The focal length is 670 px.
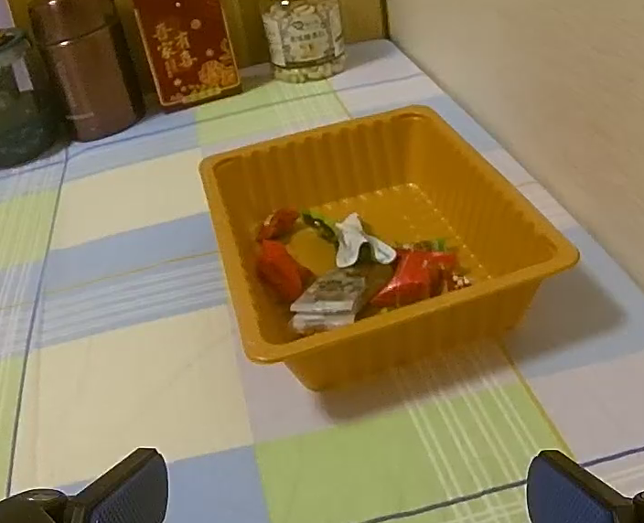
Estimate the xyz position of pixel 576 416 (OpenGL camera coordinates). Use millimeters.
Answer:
(154, -93, -389)

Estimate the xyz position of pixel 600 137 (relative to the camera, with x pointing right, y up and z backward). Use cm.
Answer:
(20.9, 9.6, -48.3)

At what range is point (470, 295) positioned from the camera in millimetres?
394

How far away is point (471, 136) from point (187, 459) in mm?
445

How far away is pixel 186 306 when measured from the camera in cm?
53.7

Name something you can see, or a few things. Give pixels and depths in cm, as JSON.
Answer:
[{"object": "orange ribbed tray", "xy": [497, 204], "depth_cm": 48.9}]

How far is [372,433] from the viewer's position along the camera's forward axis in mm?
406

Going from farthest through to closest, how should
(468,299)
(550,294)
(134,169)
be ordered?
(134,169) > (550,294) > (468,299)

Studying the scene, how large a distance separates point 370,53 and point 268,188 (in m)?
0.403

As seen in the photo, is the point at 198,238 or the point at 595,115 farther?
the point at 198,238

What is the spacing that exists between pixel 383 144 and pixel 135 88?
0.397 meters

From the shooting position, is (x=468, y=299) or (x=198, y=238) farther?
(x=198, y=238)

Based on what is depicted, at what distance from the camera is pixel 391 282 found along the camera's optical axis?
467 mm

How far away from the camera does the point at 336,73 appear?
86.9 cm

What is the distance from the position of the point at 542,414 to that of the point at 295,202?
30.5 centimetres

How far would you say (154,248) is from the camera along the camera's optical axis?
61.6 centimetres

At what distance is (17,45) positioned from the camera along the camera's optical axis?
2.512 feet

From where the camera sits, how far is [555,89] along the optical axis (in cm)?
52.9
